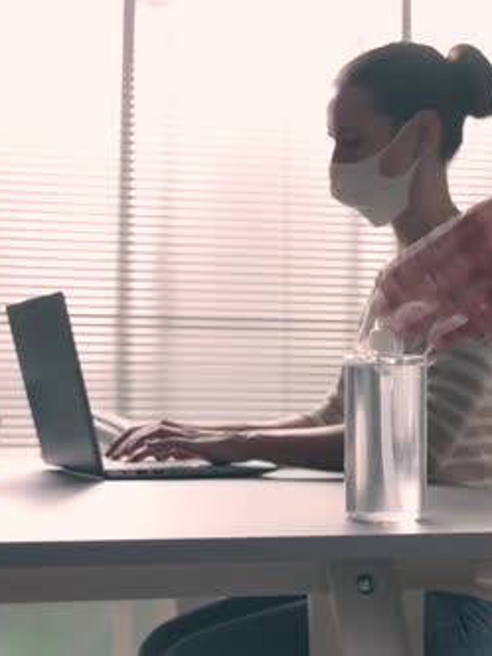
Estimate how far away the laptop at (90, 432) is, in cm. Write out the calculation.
Edge pixels: (9, 304), (222, 478)
True size ≈ 35.9 cm
Size in the image = √((222 - 9)² + (478 - 304)²) = 275 px
Focal length ≈ 1270 px
Distance = focal length · true size / size in the image = 1270 · 35.9 / 275 = 165.8 cm
